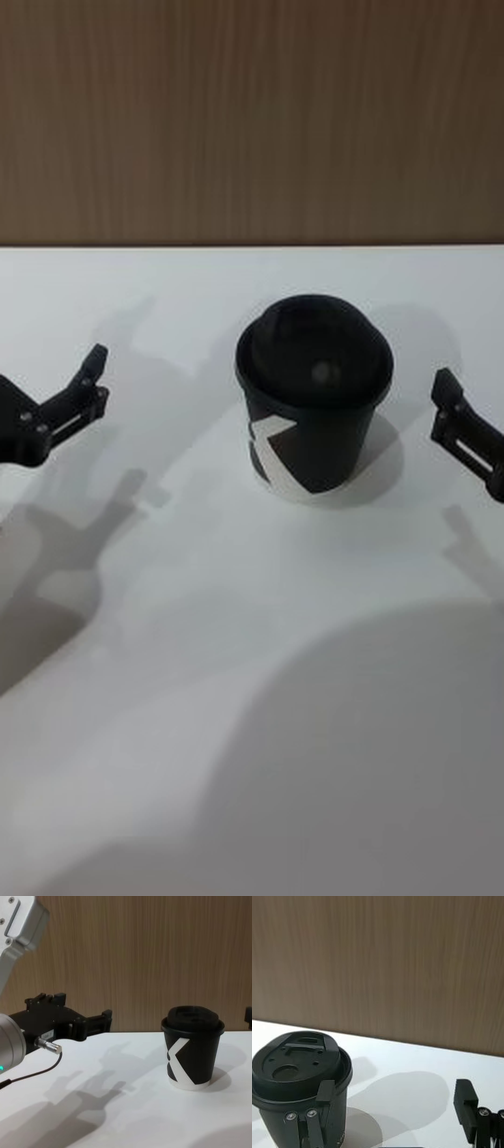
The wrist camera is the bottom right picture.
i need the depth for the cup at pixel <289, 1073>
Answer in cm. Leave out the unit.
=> 22
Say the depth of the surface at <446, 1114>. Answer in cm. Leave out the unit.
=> 32
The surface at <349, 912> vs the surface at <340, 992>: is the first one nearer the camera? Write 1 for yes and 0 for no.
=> 1
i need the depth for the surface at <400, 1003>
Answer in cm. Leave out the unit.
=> 44
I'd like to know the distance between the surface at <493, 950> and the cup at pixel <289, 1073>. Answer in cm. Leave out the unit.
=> 29
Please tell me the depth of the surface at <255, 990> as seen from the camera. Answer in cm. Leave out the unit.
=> 52
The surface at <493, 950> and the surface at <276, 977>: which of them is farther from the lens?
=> surface at <276, 977>
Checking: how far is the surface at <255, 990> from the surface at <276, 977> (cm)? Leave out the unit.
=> 6
